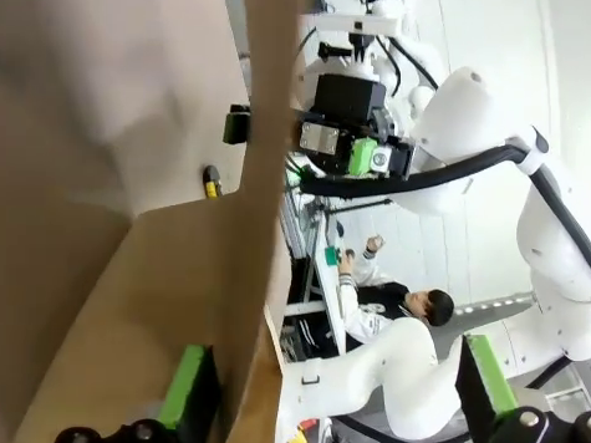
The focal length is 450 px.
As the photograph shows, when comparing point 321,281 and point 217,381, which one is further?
point 321,281

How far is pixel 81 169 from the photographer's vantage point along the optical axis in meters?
0.284

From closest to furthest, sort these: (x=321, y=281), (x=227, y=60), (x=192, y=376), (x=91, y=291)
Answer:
(x=192, y=376) → (x=91, y=291) → (x=227, y=60) → (x=321, y=281)

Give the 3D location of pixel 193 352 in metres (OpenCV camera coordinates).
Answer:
(-0.032, 0.041, 0.135)

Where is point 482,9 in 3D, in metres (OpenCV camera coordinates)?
(1.289, -1.466, 2.696)

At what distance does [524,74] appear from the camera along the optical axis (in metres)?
2.862

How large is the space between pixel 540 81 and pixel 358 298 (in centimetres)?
206.5

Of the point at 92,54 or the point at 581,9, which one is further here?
the point at 581,9

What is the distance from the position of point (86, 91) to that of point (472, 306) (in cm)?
408.4

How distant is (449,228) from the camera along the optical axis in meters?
3.540

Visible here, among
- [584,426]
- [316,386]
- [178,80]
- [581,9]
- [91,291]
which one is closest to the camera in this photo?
[584,426]

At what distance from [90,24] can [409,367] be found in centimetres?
69.7

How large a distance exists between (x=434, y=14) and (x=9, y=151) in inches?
122.53

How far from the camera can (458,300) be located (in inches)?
151.60

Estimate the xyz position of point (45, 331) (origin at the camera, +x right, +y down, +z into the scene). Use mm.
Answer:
(-143, 63, 225)

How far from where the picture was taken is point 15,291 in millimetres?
208

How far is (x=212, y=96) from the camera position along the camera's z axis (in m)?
0.576

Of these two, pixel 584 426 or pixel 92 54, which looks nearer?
pixel 584 426

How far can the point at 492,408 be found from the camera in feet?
0.325

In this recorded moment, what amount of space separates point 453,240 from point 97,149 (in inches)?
141.63

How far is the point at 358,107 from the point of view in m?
0.370

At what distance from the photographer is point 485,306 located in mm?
3831

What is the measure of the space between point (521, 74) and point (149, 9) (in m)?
3.151
